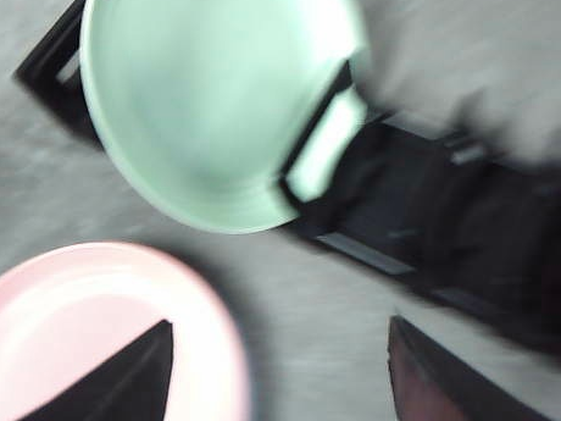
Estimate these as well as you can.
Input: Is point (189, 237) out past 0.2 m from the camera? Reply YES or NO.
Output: YES
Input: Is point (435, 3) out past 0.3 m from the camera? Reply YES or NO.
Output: YES
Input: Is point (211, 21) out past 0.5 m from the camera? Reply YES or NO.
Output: NO
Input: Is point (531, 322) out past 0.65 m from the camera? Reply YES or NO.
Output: NO
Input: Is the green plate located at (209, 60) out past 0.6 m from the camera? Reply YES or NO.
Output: NO
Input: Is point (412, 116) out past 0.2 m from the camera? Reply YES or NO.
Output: YES
